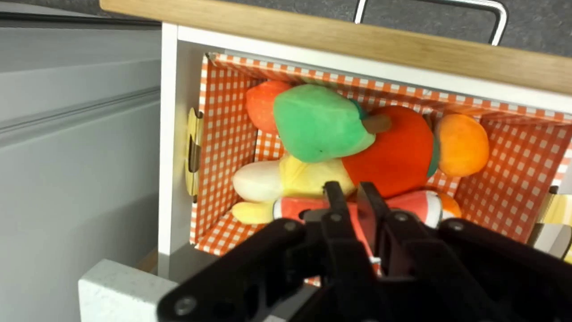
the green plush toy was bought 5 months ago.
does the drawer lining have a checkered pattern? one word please yes
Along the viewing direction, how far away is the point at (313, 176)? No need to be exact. Relative to the camera, the point at (313, 176) sits at a depth of 0.30 m.
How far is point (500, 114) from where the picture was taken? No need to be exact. The depth of point (500, 114) is 0.23 m.
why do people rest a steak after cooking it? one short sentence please resting helps the meat hold on to its juices when it's cut.
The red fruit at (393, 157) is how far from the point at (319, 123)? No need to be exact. Going straight from the point at (319, 123) to the red fruit at (393, 157) covers 0.07 m.
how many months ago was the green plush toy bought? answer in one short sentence it was bought 5 months ago.
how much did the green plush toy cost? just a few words can't tell from the photo
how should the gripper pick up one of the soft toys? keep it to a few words squeeze gently and lift straight up
